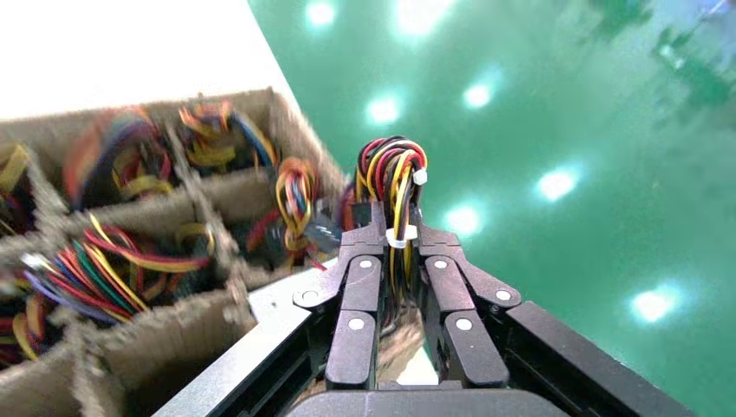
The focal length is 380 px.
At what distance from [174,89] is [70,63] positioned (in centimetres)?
17.1

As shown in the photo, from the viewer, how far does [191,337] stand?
0.264 metres

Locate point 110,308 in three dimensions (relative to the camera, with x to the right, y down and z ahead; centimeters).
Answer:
(-16.2, 6.0, 23.4)

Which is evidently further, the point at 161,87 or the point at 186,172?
the point at 161,87

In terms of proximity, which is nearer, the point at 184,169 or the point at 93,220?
the point at 93,220

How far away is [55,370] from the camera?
0.702ft

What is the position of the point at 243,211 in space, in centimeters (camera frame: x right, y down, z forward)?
(-11.0, -0.1, 32.8)

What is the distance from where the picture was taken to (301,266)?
304mm

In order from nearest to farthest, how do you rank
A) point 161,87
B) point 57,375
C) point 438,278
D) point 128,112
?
1. point 438,278
2. point 57,375
3. point 128,112
4. point 161,87

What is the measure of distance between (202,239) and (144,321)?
0.069 metres

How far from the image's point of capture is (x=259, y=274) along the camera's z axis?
0.910ft

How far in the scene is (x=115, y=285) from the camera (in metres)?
0.237

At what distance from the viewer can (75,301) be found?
0.219 m

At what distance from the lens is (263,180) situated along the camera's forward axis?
32.3 centimetres

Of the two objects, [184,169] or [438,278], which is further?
[184,169]

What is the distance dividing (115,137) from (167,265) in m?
0.100

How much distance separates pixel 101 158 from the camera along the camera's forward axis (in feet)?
0.866

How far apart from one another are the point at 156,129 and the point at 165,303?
0.133 meters

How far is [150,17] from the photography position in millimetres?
777

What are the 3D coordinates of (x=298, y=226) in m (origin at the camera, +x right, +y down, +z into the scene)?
(-0.053, 0.010, 0.276)

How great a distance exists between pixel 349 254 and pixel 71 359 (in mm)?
202

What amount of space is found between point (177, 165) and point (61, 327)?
0.451 feet

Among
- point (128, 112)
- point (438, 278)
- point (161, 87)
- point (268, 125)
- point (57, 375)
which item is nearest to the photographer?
point (438, 278)
